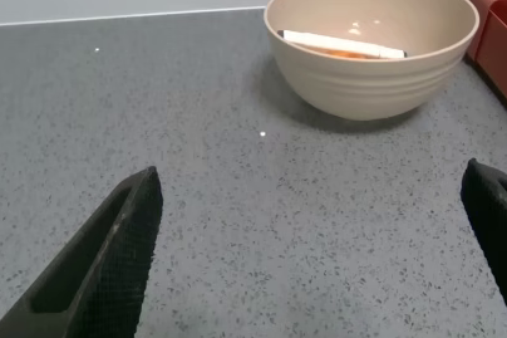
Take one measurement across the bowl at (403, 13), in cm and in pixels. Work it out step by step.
True span ≈ 16.4 cm
Edge pixels: (271, 47), (466, 47)
Span in the image = 466 - 271 = 195 px
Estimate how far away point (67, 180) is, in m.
0.38
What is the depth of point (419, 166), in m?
0.37
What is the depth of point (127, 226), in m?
0.10
